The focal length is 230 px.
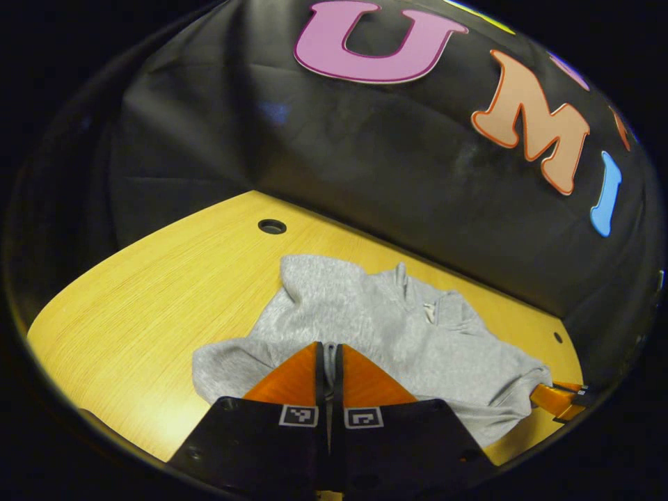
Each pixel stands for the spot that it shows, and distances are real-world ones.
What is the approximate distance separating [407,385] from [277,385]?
14.6cm

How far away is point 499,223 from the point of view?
365mm

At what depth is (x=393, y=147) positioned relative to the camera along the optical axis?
1.129 feet

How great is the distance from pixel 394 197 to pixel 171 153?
0.47 m

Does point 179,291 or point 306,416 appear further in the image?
point 179,291

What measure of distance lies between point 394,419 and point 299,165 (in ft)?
1.46

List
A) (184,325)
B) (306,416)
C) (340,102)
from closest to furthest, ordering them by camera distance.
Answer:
(306,416) → (184,325) → (340,102)

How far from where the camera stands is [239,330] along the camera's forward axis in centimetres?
18.3

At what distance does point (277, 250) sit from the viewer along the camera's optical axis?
1.033ft

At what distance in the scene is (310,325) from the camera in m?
0.17

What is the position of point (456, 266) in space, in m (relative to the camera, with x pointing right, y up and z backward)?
(0.274, -0.038, -0.443)

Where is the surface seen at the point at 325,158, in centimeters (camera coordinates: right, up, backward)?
(-1.5, 19.4, -38.4)

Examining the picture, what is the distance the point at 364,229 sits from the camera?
455 mm

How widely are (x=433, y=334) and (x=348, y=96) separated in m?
0.44

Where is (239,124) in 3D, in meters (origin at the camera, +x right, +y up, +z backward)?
(-0.194, 0.296, -0.358)

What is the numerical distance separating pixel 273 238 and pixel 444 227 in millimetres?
320

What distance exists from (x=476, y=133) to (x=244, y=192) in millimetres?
501

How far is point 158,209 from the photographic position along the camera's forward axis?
0.39m

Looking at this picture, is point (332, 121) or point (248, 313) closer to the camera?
point (248, 313)

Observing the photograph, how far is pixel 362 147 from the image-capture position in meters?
0.36

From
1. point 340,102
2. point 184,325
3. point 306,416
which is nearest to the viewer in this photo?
point 306,416

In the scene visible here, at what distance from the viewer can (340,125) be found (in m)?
0.34

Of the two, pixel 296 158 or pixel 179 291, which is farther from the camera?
pixel 296 158
